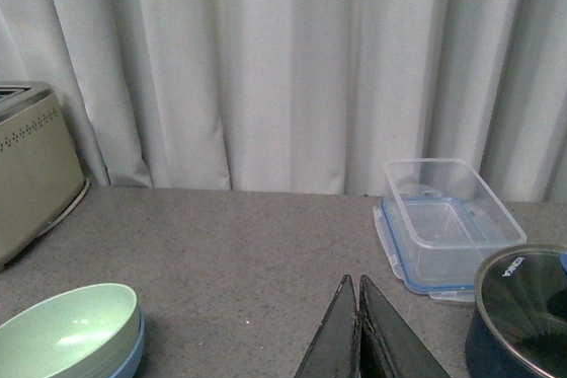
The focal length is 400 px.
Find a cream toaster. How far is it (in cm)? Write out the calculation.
Location: (35, 178)
Endpoints: (37, 83), (37, 235)
Span in pixels = 235 - 83 = 152 px
Actual span ≈ 21.3 cm
Distance = focal length · actual span / span in pixels = 400 · 21.3 / 152 = 56.1 cm
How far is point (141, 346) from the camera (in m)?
0.354
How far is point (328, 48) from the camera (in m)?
0.548
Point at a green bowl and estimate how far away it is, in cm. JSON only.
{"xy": [54, 352], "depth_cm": 37.4}
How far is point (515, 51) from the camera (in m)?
0.574
